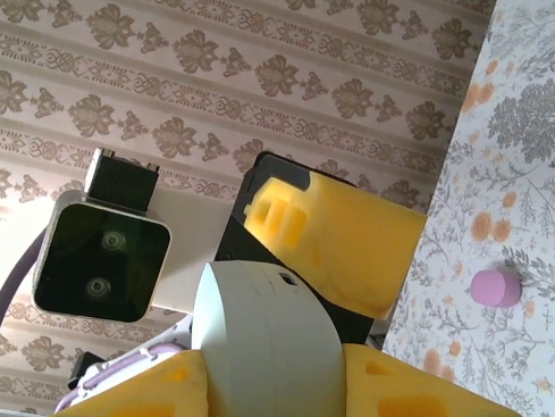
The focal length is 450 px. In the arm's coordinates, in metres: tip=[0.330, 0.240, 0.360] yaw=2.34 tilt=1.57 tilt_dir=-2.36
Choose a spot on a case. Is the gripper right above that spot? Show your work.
Case: at (270, 358)
Spot straight below the gripper: (273, 373)
Error right in the picture ≈ 0.011 m
Error up in the picture ≈ -0.008 m (measured parallel to the ground, though from here the point appears above the landing spot)
Picture right, in the arm's axes = (cos(yaw), sin(yaw)) = (cos(2.34), sin(2.34)) = (-0.696, 0.718)
Picture up, in the arm's axes = (-sin(yaw), cos(yaw)) = (-0.718, -0.696)
Move = error right × picture right + error up × picture up = 0.011 × (-0.696, 0.718) + (-0.008) × (-0.718, -0.696) = (-0.002, 0.013) m
New position = tip + move = (0.330, 0.240) + (-0.002, 0.013) = (0.328, 0.253) m
Length of the move = √((-0.002)² + 0.013²) = 0.013 m
Lined up (within 0.02 m)? 0.013 < 0.02, so yes
